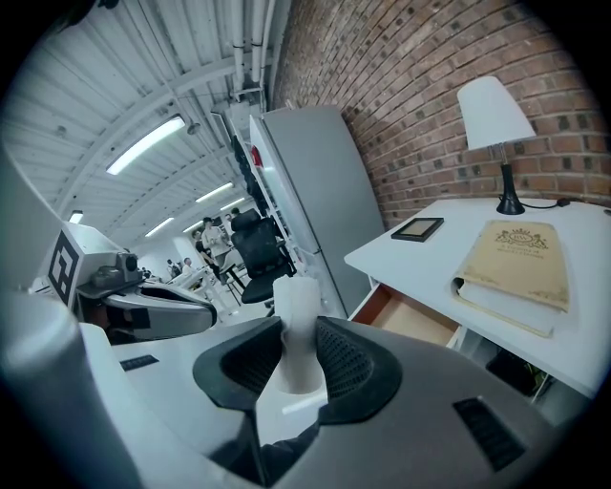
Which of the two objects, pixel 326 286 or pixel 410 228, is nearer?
pixel 410 228

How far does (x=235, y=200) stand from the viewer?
360.2 cm

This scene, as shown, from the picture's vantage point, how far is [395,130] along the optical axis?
1.826 ft

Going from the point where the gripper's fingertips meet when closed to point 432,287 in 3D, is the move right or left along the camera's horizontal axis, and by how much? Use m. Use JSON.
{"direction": "right", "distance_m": 0.235}

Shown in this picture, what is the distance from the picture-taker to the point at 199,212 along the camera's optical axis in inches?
136.05

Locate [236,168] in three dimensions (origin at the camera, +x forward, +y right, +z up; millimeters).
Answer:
(3333, -1714, 1975)

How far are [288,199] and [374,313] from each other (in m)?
0.662

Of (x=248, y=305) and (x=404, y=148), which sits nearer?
(x=404, y=148)

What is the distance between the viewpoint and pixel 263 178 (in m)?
1.163

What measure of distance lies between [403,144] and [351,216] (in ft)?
1.612

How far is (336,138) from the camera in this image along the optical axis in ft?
2.459

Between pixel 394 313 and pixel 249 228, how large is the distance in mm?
1511

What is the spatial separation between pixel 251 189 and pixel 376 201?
101.6cm

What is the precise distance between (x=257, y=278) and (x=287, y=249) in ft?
1.683

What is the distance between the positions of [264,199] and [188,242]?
3.671m

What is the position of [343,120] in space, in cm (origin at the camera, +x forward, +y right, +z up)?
(74.5, 26.4, 79.4)

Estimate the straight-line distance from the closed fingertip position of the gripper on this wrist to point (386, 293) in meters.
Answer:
0.488

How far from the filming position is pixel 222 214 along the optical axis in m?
3.630

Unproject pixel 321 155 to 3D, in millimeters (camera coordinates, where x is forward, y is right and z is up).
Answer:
(741, 108, 505)

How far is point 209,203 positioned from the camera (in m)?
3.480

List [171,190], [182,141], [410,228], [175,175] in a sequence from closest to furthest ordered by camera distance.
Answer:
[410,228] < [182,141] < [175,175] < [171,190]

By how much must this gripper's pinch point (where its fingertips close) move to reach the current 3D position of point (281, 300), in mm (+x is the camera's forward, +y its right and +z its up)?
(1, -9, 10)

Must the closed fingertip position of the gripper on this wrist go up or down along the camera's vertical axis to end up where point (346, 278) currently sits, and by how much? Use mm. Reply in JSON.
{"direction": "down", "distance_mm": 165}

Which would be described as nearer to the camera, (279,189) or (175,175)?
(279,189)

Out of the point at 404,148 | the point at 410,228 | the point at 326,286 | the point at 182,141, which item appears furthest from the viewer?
the point at 182,141

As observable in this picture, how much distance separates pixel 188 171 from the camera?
97.28 inches

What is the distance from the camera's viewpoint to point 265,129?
0.644 meters
